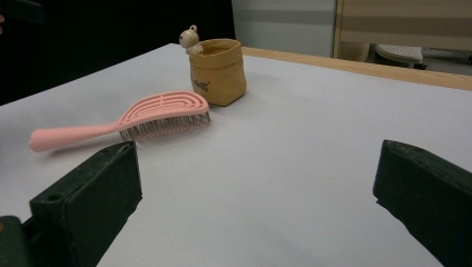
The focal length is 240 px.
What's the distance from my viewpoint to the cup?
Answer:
32.1 cm
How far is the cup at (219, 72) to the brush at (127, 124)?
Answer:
13.3 cm
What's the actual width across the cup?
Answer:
7.7 cm
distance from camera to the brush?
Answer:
29.1 cm
